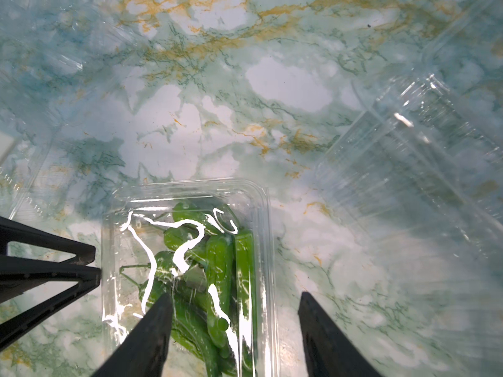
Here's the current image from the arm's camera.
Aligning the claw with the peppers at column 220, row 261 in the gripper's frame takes 0.8 cm to the left and 4.3 cm down.
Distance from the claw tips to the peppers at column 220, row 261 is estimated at 8.0 cm.
